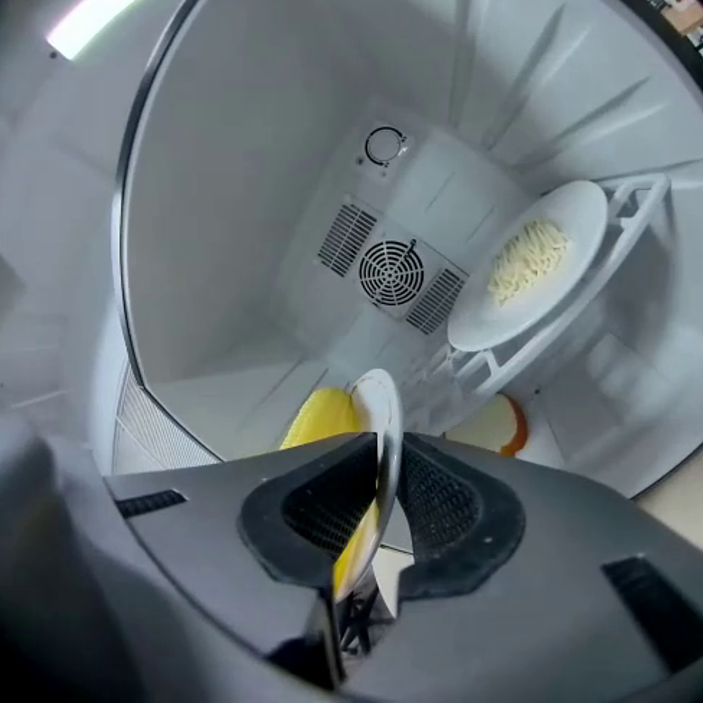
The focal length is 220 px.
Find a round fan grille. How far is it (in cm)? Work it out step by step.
Pixel: (393, 270)
Endpoints: (390, 240), (393, 307)
Apparent size = sqrt((393 - 390)**2 + (307 - 240)**2) = 67 px
Real size ~ 7.9 cm
Distance = focal length * real size / apparent size = 220 * 7.9 / 67 = 25.9 cm
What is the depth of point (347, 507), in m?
0.08
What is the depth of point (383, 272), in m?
0.25
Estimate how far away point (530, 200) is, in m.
0.19
